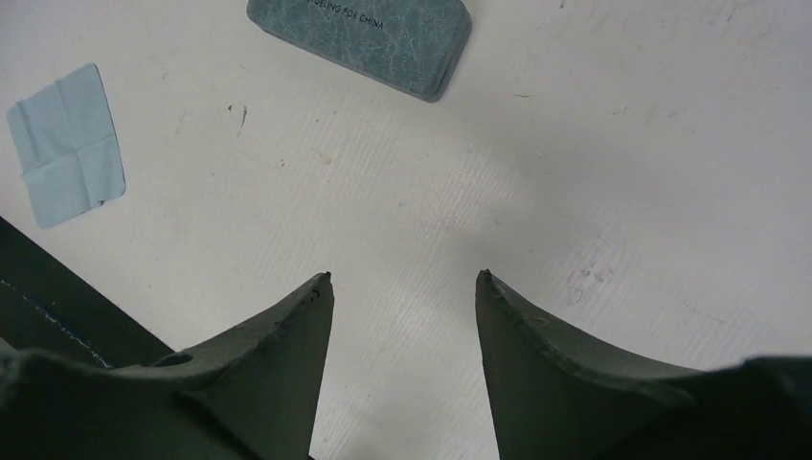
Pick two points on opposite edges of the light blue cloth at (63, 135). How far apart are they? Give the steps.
Real span: about 13.2 cm
Endpoints: (50, 86), (84, 212)
Span in pixels = sqrt((84 - 50)^2 + (212 - 86)^2) = 131 px
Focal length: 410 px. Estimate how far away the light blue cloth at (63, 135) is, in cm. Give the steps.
Distance from the camera = focal length * real span / span in pixels = 410 * 13.2 / 131 = 41.3 cm
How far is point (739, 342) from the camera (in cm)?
25.7
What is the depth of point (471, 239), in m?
0.305
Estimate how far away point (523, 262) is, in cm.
29.5
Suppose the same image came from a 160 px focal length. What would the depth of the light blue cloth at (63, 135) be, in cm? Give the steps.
Distance from the camera = focal length * real span / span in pixels = 160 * 13.2 / 131 = 16.1 cm
